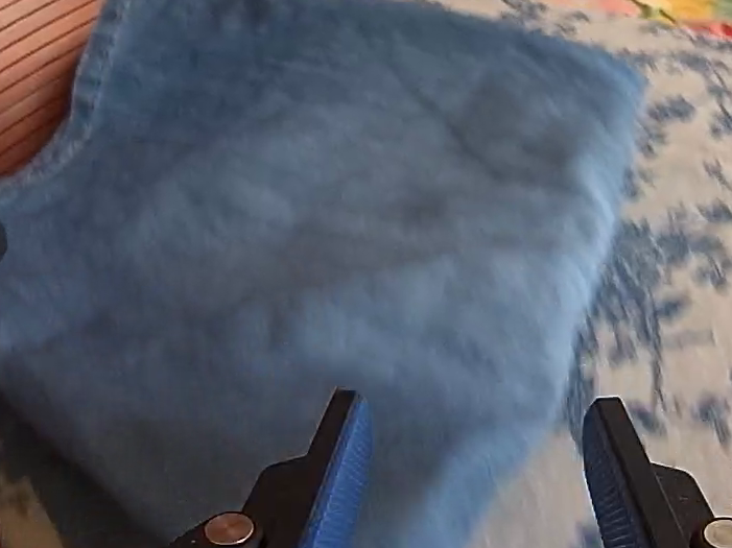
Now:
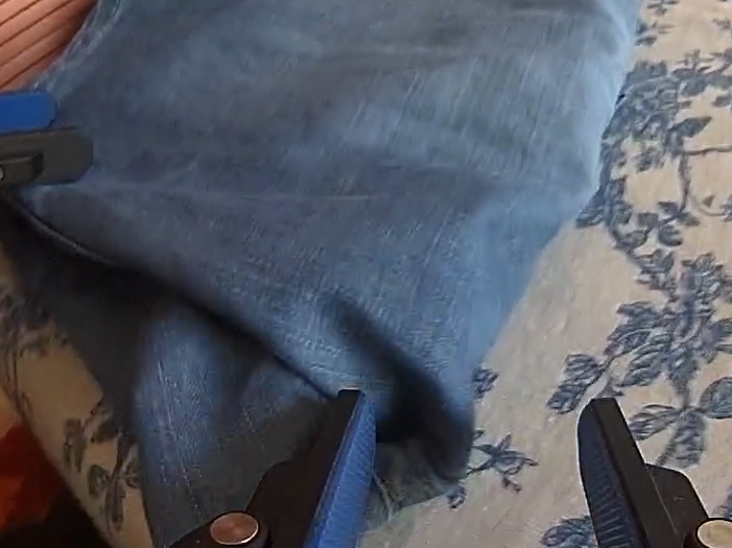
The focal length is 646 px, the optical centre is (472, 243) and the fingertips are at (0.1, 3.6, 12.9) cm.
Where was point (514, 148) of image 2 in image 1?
[482, 367]
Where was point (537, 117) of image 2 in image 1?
[507, 330]
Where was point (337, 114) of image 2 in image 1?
[303, 315]
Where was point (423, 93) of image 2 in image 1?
[391, 297]
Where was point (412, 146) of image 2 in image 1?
[379, 361]
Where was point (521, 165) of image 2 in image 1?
[487, 388]
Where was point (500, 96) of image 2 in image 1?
[471, 305]
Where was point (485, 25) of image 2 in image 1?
[461, 205]
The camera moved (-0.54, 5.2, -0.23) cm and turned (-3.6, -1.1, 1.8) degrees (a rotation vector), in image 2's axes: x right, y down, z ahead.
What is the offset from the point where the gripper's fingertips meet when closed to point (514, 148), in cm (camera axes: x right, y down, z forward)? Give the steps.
Match in image 1: (482, 367)
Lens distortion: small
Corrected for the turn = (482, 367) rotated by (3.6, 1.1, -1.8) degrees = (497, 325)
Parallax in y = 325 - 148 = 177 px
Pixels from centre = 325 - 243 = 82 px
Depth = (focal length * move down - pixels from centre * move ahead) / parallax = (646 * 5.2 - 82 * (-0.23)) / 177 = (3359.2 - (-18.86)) / 177 = 3378.06 / 177 = 19.1 cm
Right of the camera = (x - centre x) * depth / focal length = (514 - 472) * 19.1 / 646 = 1.2 cm
Down from the camera = (y - centre y) * depth / focal length = (148 - 243) * 19.1 / 646 = -2.8 cm
Offset = (right, down, depth) - fingertips = (1.2, -2.8, 19.1) - (0.1, 3.6, 12.9) = (1.1, -6.4, 6.2) cm
Would closing now pinch that exact spot? no
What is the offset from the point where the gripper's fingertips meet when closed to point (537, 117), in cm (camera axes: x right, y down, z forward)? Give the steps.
Match in image 1: (507, 330)
Lens distortion: small
Corrected for the turn = (507, 330) rotated by (3.6, 1.1, -1.8) degrees = (521, 288)
Parallax in y = 288 - 117 = 171 px
Pixels from centre = 288 - 243 = 45 px
Depth = (focal length * move down - pixels from centre * move ahead) / parallax = (646 * 5.2 - 45 * (-0.23)) / 171 = (3359.2 - (-10.35)) / 171 = 3369.55 / 171 = 19.7 cm
Right of the camera = (x - centre x) * depth / focal length = (537 - 472) * 19.7 / 646 = 2.0 cm
Down from the camera = (y - centre y) * depth / focal length = (117 - 243) * 19.7 / 646 = -3.8 cm
Offset = (right, down, depth) - fingertips = (2.0, -3.8, 19.7) - (0.1, 3.6, 12.9) = (1.9, -7.4, 6.8) cm
Would closing now pinch that exact spot? no
